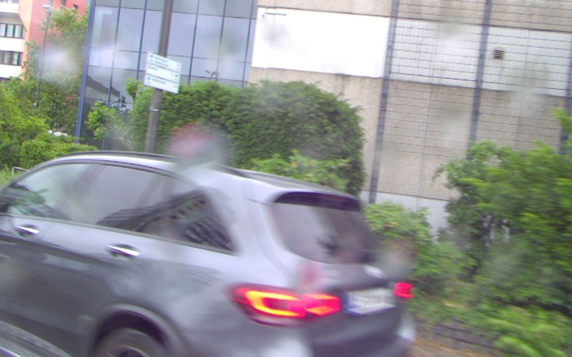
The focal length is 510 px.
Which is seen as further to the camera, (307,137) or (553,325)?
(307,137)

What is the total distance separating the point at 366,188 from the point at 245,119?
3740 millimetres

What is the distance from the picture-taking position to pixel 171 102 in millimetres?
14498

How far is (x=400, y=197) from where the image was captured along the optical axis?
545 inches

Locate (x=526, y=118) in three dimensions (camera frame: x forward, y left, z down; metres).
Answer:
(13.24, -6.38, -1.54)

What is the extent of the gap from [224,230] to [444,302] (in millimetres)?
4339

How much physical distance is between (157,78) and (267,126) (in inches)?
111

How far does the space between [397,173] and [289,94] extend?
3.87 meters

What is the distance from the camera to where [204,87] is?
1431cm

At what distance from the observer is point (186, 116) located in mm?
14289

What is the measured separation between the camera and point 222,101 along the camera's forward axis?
13.9 meters

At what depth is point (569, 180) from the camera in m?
6.19

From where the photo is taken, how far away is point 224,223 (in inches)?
107

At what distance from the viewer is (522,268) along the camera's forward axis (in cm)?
580

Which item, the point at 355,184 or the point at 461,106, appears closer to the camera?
the point at 355,184

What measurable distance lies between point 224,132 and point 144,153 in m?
2.89

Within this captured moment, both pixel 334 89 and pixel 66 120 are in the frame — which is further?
pixel 66 120

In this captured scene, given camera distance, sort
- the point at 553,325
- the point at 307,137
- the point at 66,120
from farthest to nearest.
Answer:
the point at 66,120 > the point at 307,137 > the point at 553,325

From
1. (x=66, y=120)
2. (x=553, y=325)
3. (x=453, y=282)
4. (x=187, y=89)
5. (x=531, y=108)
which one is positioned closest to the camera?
(x=553, y=325)

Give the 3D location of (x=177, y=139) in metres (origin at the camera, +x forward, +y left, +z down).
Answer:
(14.46, 2.96, -1.03)

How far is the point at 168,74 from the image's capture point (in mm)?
10801

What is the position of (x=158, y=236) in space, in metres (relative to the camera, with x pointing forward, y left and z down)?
(2.77, 0.67, 0.30)

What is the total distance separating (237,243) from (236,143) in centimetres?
1061
